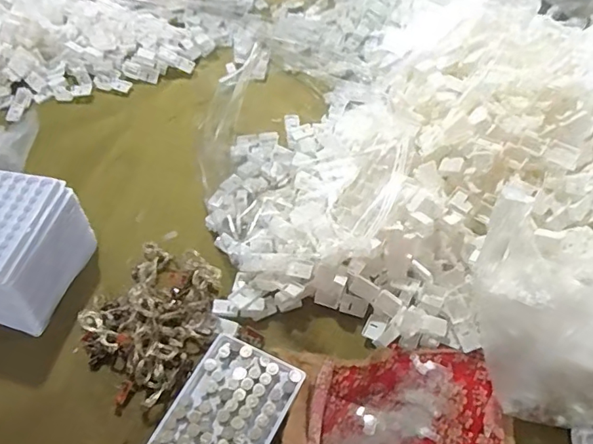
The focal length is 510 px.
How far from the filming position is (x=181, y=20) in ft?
2.795

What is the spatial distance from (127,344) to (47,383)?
10.0cm

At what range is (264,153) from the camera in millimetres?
682

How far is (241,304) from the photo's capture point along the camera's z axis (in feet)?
1.748

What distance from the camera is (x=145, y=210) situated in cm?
63.8

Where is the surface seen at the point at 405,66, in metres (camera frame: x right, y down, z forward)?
(0.142, -0.201, 0.701)

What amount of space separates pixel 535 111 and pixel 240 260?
34.7 cm

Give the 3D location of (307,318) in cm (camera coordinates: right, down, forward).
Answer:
(1.1, 10.4, 53.7)

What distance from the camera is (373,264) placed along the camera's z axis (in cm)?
54.7

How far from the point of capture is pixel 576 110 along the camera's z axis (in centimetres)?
53.5

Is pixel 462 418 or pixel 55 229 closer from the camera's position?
pixel 462 418

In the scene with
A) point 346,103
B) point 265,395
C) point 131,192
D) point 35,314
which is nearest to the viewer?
point 265,395

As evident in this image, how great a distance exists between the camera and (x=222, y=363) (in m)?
0.471

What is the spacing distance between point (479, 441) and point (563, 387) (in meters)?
0.089

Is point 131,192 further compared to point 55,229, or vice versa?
point 131,192

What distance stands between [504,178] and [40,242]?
1.584 ft

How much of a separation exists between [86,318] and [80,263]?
0.088m

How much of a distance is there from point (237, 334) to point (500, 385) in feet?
0.847

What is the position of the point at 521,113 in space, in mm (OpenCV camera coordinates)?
(233, -110, 554)

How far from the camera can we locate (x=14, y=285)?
0.483 metres

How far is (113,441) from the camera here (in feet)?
1.529

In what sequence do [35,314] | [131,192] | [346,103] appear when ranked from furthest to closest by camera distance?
[346,103]
[131,192]
[35,314]
